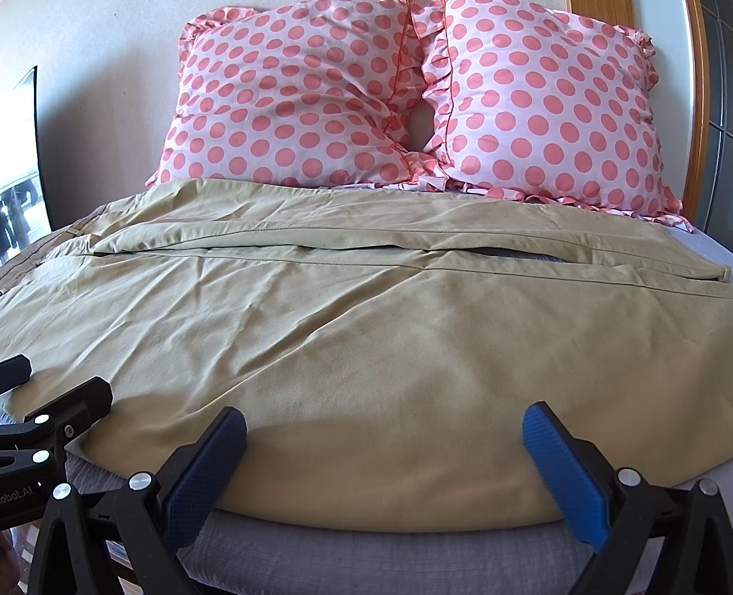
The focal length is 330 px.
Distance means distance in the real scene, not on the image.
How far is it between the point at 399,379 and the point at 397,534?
0.066 metres

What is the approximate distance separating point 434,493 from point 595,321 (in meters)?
0.142

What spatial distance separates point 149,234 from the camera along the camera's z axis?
278 millimetres

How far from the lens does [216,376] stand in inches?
5.47

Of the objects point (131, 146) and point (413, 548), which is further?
point (131, 146)

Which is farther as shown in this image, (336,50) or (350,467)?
(336,50)

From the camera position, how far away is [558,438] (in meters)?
0.078

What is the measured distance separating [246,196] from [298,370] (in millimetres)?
360

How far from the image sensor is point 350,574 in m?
0.069

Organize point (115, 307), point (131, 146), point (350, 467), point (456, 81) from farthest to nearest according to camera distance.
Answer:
1. point (131, 146)
2. point (456, 81)
3. point (115, 307)
4. point (350, 467)

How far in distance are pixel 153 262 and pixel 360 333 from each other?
226 mm

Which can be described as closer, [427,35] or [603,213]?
[603,213]

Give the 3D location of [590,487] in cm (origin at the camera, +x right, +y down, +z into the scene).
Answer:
(5.2, 4.4, 5.6)

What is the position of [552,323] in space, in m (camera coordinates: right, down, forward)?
(0.102, 0.013, 0.162)

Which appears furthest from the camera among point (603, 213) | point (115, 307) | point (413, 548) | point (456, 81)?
point (456, 81)

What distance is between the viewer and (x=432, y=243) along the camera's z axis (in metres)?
0.239

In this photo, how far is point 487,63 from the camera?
1.200 ft

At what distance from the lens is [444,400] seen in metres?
0.123

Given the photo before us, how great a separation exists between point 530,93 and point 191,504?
505mm

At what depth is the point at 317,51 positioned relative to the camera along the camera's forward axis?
0.425 metres

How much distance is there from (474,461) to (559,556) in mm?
46

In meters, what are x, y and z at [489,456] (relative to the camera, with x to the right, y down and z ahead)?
(0.042, 0.054, 0.099)

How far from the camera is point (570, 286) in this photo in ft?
0.648
